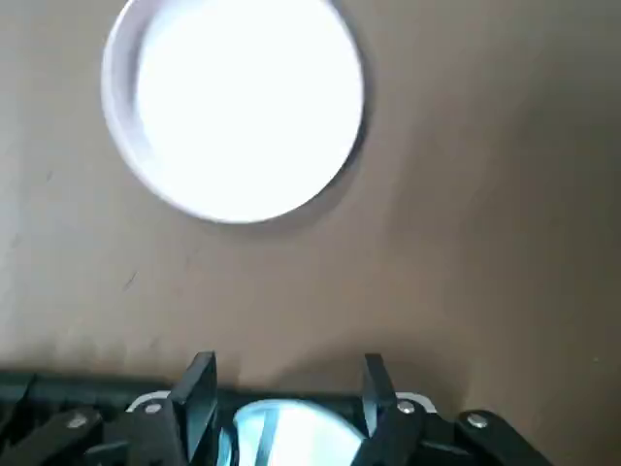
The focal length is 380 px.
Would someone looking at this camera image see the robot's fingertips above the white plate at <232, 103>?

No.

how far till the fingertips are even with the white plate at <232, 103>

About 15.1 cm.

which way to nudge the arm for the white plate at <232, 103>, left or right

Left.

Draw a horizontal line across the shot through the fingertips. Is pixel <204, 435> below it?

Yes.

